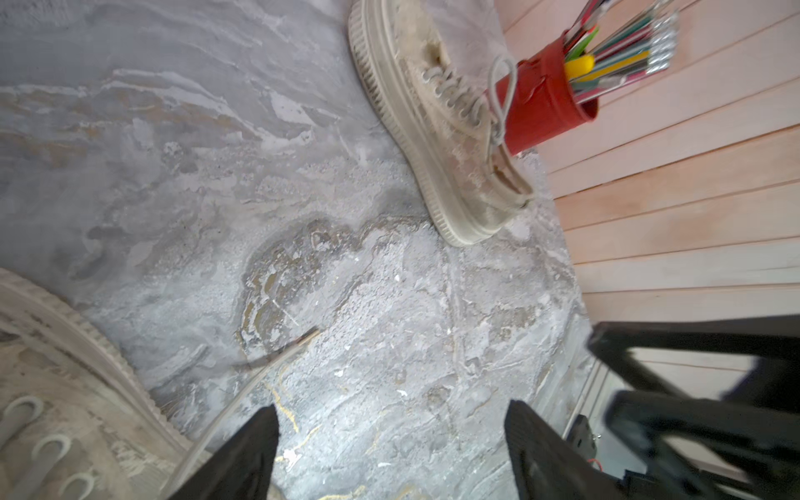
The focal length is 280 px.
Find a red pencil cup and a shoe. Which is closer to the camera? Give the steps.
Red pencil cup: at (546, 111), depth ≈ 30.5 cm
Shoe: at (443, 126), depth ≈ 25.0 cm
Comparison: 25.0 < 30.5
Closer to the camera: shoe
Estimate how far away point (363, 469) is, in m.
0.224
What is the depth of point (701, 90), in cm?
38.7
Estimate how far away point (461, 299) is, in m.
0.318
